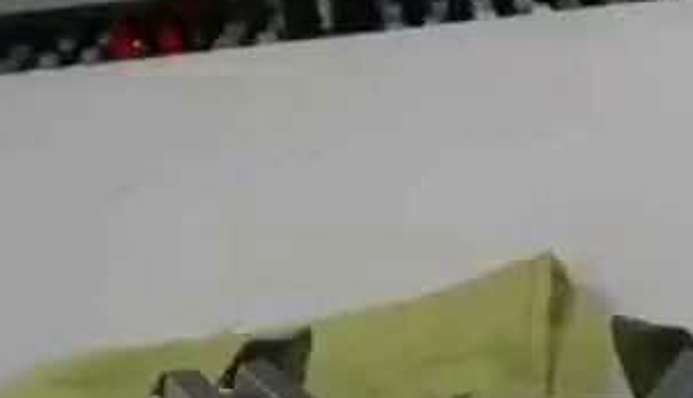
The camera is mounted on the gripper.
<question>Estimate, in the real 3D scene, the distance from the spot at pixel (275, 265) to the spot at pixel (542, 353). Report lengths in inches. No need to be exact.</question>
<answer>6 in</answer>
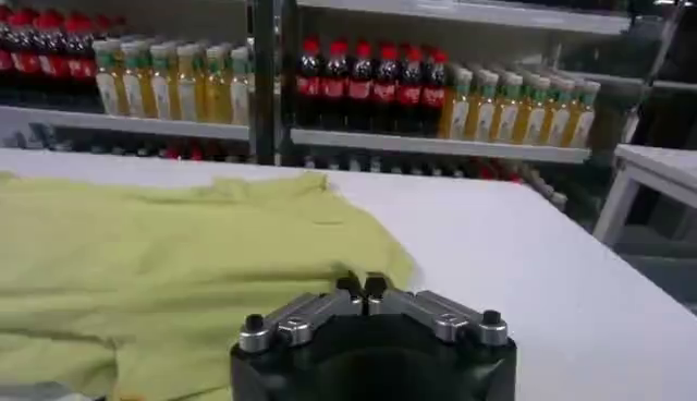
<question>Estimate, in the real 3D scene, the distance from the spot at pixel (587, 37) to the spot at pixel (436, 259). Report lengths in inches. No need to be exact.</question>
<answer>48 in</answer>
